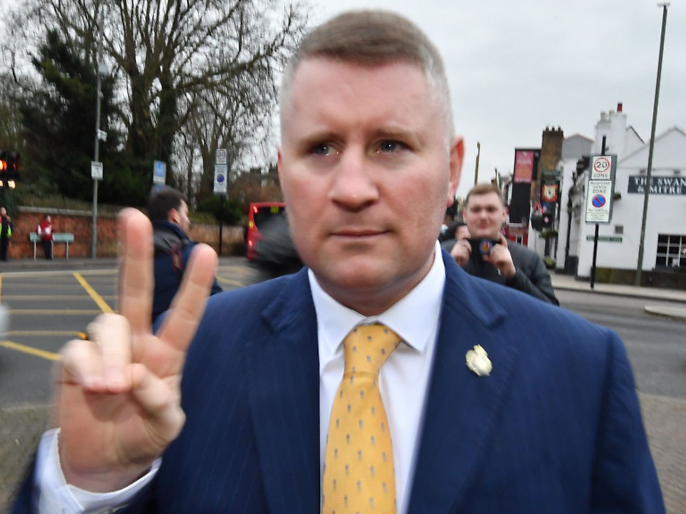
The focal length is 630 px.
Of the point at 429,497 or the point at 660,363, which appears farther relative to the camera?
the point at 660,363

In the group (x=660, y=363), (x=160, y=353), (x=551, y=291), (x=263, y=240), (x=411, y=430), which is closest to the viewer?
(x=160, y=353)

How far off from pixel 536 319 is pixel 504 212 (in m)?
3.31

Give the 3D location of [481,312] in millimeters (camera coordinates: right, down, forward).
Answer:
(317, 127, 1449)

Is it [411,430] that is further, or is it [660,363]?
[660,363]

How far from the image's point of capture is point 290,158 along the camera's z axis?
4.28 feet

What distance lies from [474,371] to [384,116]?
0.57 metres

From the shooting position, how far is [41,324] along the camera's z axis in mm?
10043

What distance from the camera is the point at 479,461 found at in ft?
4.09

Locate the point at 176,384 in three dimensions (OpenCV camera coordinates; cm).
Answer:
(-31, 24, 116)

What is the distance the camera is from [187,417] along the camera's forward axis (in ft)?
4.34

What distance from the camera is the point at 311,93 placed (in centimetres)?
126

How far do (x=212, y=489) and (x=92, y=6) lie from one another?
1191 inches

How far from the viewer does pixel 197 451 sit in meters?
1.29

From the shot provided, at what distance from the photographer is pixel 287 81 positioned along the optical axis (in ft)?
4.50

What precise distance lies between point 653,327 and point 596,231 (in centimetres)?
939

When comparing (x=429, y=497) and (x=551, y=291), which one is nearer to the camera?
(x=429, y=497)

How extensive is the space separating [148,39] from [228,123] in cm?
492

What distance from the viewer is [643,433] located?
1349 mm

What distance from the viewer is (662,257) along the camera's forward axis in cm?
2727

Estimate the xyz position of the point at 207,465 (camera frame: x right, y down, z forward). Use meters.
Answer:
(-0.27, 0.42, 1.27)

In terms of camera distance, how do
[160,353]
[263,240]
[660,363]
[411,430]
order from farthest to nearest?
[660,363] → [263,240] → [411,430] → [160,353]

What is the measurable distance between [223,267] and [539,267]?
20154 millimetres
